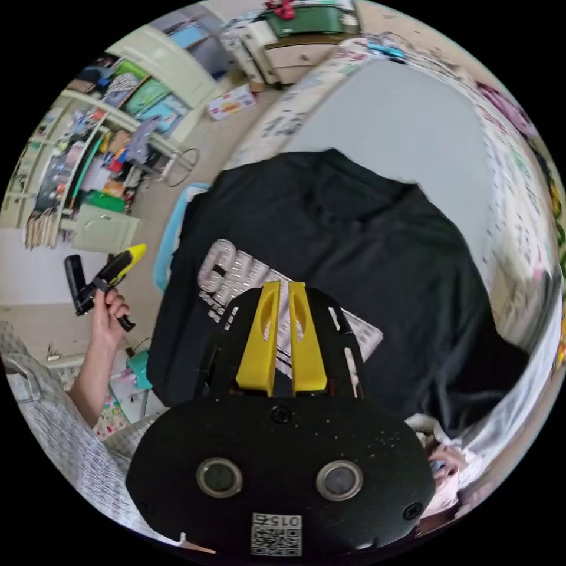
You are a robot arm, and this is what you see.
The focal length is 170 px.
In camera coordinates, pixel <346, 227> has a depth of 8.5 in.
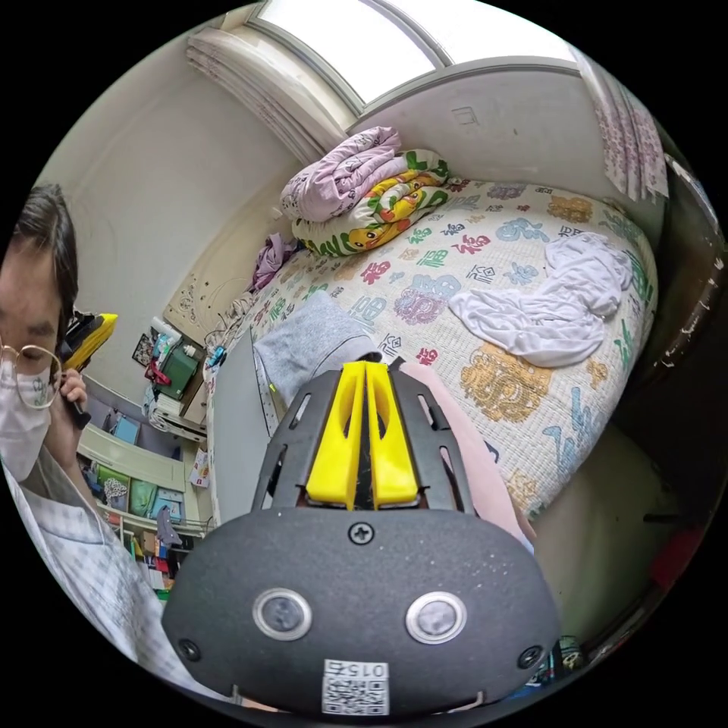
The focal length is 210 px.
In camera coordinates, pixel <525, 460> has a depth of 10.1 in.
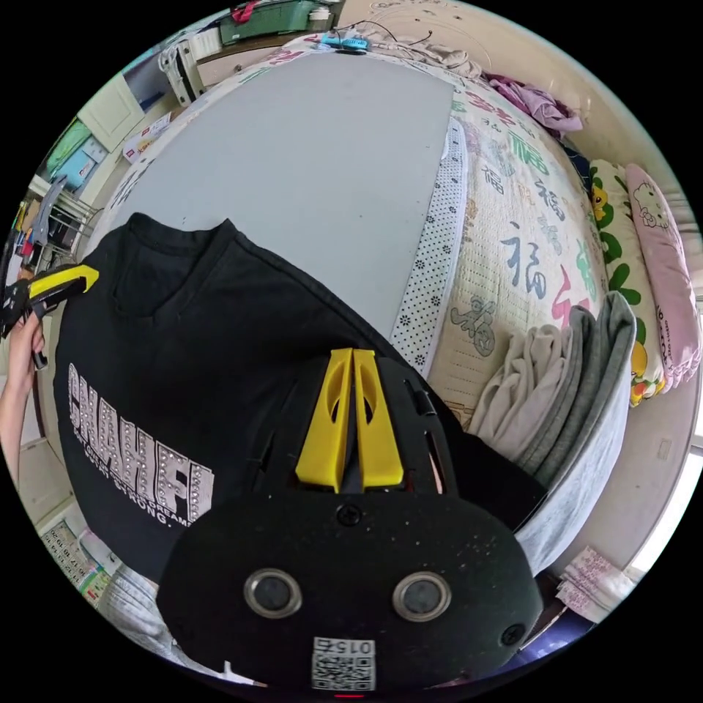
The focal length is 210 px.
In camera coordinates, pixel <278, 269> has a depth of 6.0 in.
